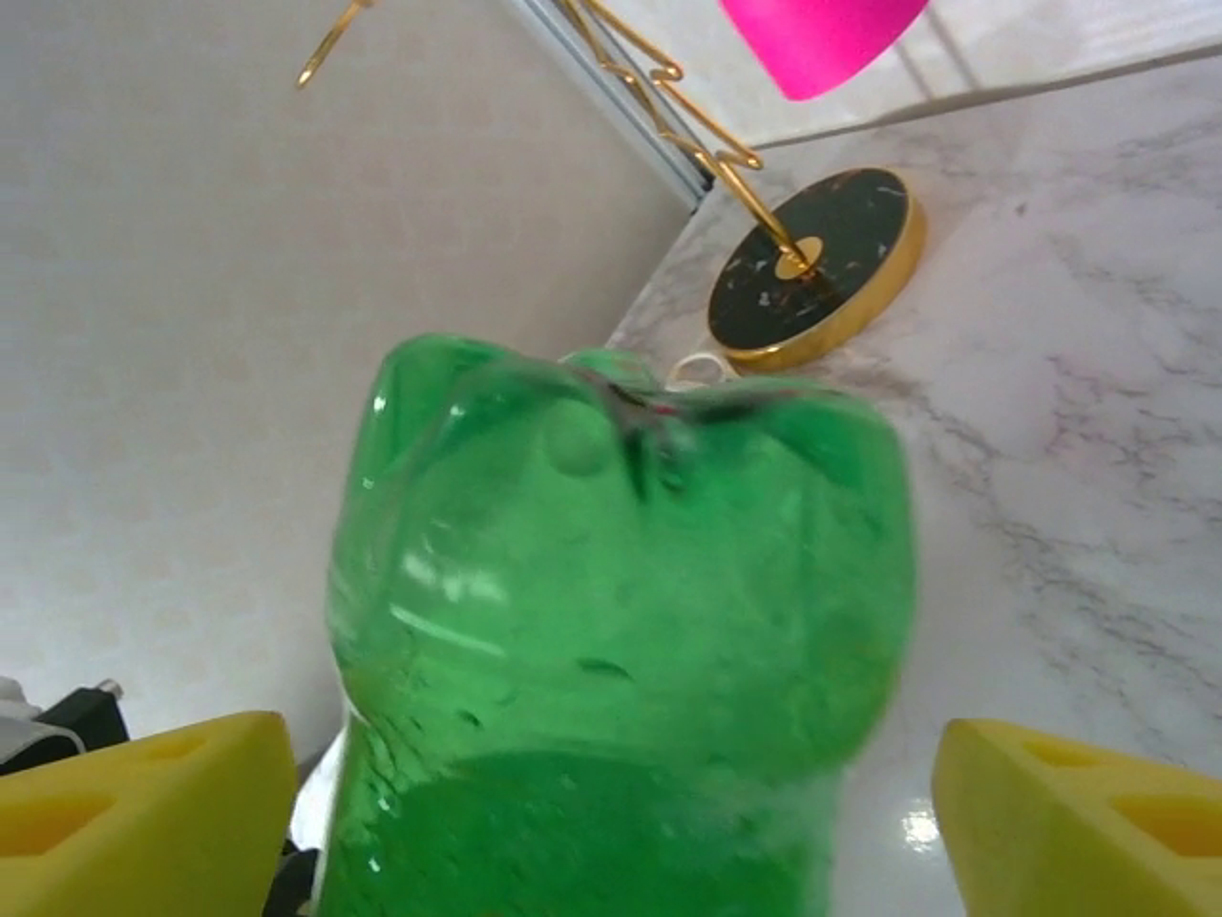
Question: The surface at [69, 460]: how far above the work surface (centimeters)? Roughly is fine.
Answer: 28

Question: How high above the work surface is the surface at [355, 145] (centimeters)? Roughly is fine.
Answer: 25

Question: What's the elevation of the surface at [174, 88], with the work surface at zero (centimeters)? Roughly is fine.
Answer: 37

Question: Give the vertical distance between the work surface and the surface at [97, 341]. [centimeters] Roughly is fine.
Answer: 31

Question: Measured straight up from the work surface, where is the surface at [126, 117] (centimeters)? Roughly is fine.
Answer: 38

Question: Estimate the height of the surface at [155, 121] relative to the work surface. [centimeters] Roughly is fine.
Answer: 36

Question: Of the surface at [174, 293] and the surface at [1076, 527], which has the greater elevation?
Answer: surface at [174, 293]

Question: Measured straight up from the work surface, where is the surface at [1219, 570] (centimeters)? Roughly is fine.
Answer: 0

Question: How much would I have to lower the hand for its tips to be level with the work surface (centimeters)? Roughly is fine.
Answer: 22

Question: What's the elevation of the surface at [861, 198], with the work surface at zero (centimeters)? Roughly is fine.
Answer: 2

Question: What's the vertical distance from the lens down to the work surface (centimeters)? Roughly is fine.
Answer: 29

